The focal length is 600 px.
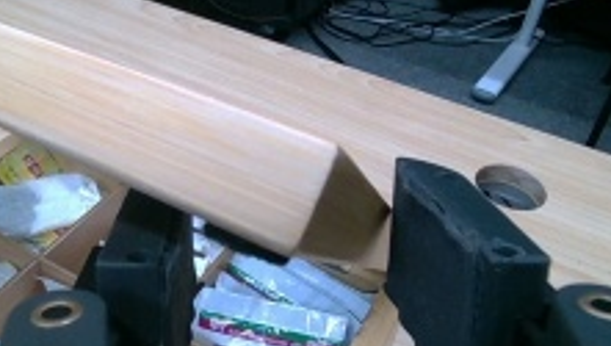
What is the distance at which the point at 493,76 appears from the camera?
72.86 inches

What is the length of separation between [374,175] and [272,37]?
4.876ft

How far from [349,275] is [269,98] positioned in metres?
0.262

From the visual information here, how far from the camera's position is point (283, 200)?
6.9cm

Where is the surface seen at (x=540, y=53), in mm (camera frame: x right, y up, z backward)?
(768, 394, -2064)

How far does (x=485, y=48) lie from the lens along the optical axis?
2.077 metres

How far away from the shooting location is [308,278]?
0.879 ft

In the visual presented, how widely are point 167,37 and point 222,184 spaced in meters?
0.531

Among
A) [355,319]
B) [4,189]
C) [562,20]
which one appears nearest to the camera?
[355,319]

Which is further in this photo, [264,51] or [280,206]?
[264,51]

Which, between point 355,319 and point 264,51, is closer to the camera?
point 355,319

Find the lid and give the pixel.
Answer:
(73, 109)

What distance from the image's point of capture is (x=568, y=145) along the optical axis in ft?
1.642

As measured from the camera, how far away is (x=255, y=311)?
24.8 cm

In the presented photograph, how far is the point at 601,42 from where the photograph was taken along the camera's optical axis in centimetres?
215.8

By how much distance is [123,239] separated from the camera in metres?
0.074

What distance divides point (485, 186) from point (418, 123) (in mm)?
81

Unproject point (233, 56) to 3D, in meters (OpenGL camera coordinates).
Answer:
(-0.068, 0.108, -0.553)
